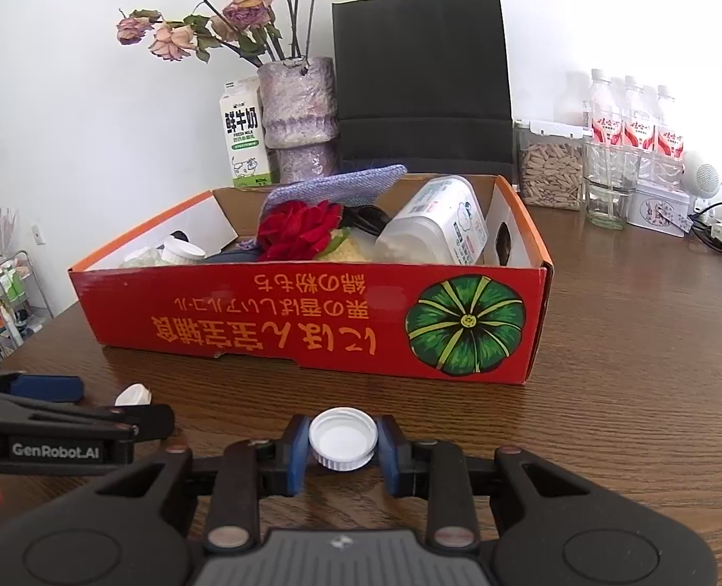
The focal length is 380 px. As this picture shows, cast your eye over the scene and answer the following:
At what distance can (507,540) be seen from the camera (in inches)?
1.94

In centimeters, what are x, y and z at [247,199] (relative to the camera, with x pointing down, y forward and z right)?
(-11.2, 43.0, -13.2)

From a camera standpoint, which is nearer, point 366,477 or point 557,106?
point 366,477

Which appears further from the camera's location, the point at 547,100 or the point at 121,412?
the point at 547,100

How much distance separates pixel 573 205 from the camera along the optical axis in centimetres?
49.7

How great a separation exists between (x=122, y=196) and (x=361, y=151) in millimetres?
752

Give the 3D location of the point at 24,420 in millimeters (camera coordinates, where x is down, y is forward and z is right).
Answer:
(41, 89, -117)

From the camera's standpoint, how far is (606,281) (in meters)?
0.30

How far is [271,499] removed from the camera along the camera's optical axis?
0.15m

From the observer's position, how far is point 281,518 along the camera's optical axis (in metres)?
0.14

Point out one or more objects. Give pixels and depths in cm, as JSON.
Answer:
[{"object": "white bottle cap", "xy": [342, 443], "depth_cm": 13.3}, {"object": "black paper bag", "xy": [420, 80], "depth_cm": 48.7}]

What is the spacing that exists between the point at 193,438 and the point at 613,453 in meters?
0.22

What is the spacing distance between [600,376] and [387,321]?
13.8 cm

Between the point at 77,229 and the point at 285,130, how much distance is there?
96.0 centimetres

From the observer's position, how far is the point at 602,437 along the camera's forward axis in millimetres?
159

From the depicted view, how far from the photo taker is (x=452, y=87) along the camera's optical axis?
47.6 cm

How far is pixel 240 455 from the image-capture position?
81 mm
